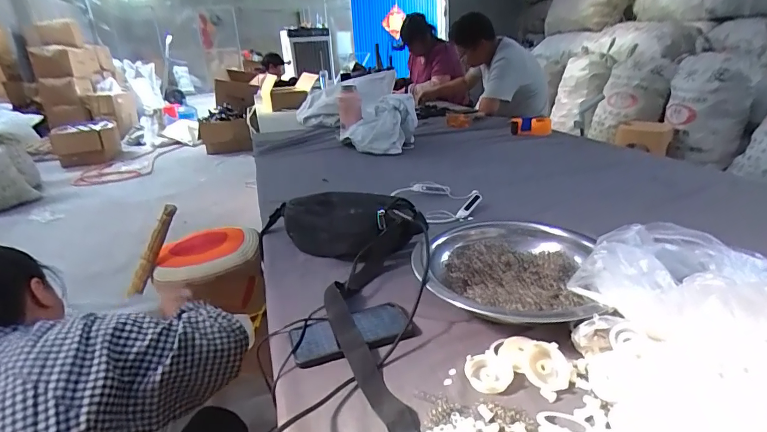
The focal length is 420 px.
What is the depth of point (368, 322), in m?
0.583
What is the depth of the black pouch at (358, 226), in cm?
82.6
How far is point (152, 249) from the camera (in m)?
1.213
